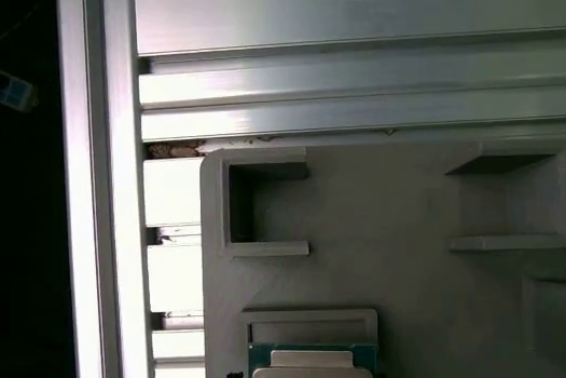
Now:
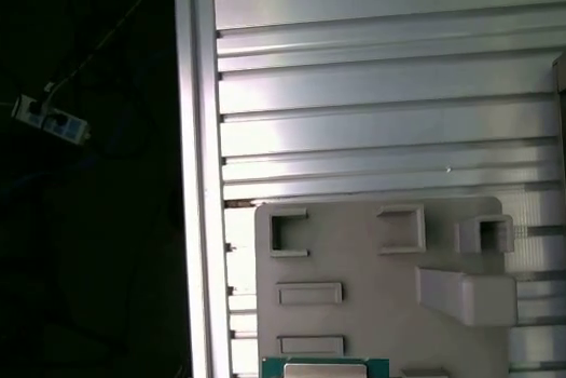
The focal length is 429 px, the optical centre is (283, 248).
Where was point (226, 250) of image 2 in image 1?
[149, 239]
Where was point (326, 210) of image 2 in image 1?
[344, 162]
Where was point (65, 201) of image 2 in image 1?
[8, 180]
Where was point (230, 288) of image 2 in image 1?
[156, 315]
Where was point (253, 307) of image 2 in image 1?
[201, 353]
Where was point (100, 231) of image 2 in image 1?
[51, 217]
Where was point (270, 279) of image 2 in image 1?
[228, 300]
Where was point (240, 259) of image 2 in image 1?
[176, 260]
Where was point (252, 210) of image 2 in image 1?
[198, 161]
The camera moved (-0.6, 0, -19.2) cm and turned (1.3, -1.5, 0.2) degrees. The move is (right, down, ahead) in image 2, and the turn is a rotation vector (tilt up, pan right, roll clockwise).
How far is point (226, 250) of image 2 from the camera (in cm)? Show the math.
Match in image 1: (149, 239)
Lens distortion: small
With the camera's turn undone = (149, 239) rotated by (-1.3, 1.5, -0.2) degrees = (161, 249)
Disparity in x = 161 − 226 = -65 px
Pixels from centre = 161 − 283 = -122 px
Depth = (focal length × move right − pixels from centre × move ahead) / disparity = (429 × (-0.6) − (-122) × (-19.2)) / (-65) = (-257.4 − 2342.4) / (-65) = -2599.8 / (-65) = 40.0 cm
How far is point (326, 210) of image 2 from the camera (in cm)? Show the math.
Match in image 1: (344, 162)
Lens distortion: small
With the camera's turn undone = (344, 162) rotated by (-1.3, 1.5, -0.2) degrees = (355, 172)
Disparity in y = 172 − 210 = -38 px
Pixels from centre = 172 − 248 = -76 px
Depth = (focal length × move down − pixels from centre × move ahead) / disparity = (429 × 0 − (-76) × (-19.2)) / (-38) = (0 − 1459.2) / (-38) = -1459.2 / (-38) = 38.4 cm
